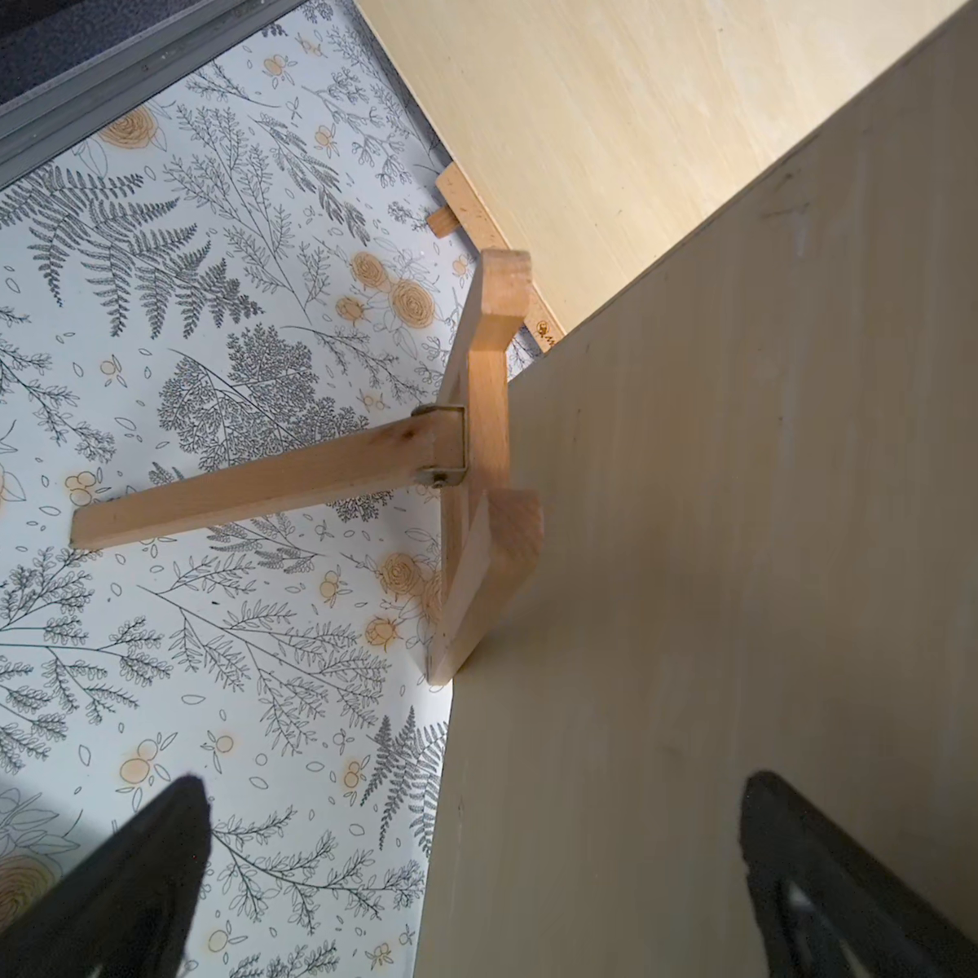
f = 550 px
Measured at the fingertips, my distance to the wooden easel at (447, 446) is 11 cm.
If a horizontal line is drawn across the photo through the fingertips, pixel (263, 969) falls below it.
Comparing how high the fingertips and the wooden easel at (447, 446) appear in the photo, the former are lower.
